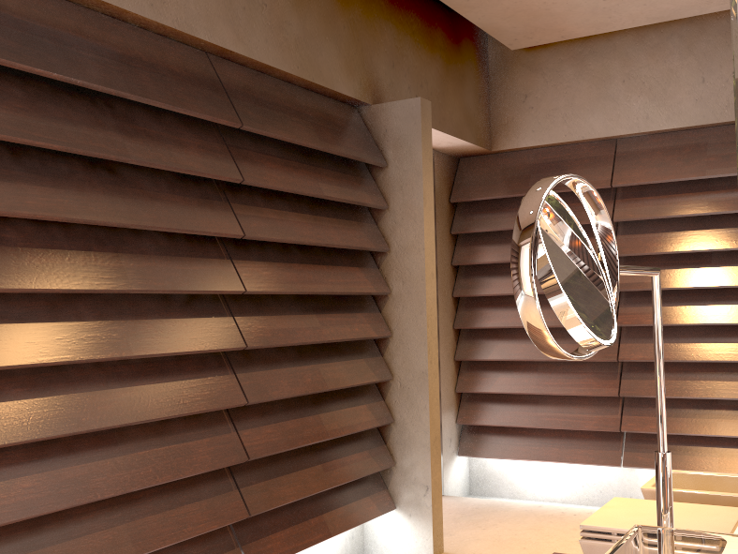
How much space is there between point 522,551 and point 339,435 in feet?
3.35

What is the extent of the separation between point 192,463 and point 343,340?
0.92m

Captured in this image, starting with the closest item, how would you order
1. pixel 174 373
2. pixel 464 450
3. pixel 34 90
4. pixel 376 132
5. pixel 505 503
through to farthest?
pixel 34 90, pixel 174 373, pixel 376 132, pixel 505 503, pixel 464 450

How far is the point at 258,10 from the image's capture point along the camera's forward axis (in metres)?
3.11

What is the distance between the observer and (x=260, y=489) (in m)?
2.93

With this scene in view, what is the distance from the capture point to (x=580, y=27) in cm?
424

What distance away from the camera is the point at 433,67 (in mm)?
4312

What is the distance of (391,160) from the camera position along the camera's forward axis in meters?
3.71

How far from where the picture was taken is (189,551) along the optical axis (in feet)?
8.77

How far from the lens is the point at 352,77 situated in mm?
3640

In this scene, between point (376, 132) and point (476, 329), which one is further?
point (476, 329)

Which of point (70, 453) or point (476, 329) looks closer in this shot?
point (70, 453)

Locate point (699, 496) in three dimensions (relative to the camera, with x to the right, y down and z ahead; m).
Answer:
(1.10, 0.73, 2.72)

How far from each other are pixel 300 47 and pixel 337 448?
1619mm

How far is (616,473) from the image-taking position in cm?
458

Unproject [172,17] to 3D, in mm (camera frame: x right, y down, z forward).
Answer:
(-634, -840, 2728)

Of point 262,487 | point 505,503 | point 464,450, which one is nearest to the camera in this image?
point 262,487

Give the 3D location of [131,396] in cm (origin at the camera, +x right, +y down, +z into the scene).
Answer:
(-69, 35, 246)

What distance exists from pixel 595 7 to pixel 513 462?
2.59 metres

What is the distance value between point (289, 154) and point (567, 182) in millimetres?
2497

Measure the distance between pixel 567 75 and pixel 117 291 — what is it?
317cm

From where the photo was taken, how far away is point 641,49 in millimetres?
4465

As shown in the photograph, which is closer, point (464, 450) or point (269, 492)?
point (269, 492)
